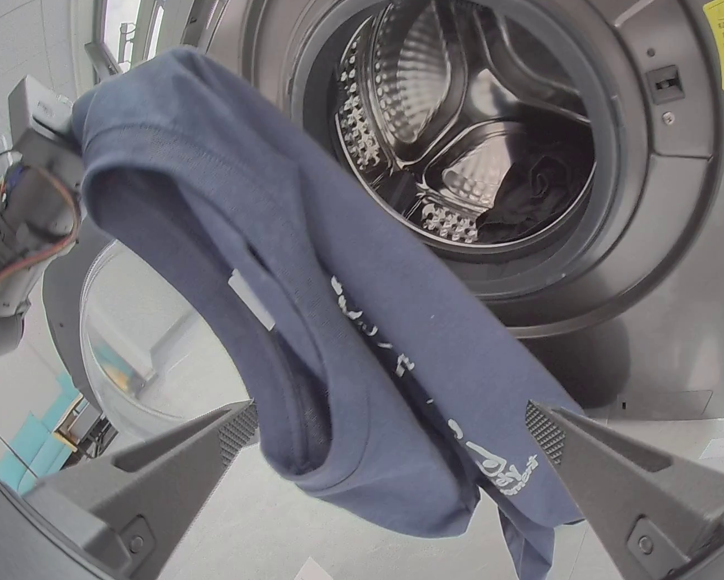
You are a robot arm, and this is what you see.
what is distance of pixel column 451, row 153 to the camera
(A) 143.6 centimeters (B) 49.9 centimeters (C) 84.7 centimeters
(B)
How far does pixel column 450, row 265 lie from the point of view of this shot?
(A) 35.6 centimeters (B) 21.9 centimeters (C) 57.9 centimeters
(A)
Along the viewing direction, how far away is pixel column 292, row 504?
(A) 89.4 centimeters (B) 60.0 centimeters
(B)
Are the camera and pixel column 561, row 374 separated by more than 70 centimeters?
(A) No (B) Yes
(A)
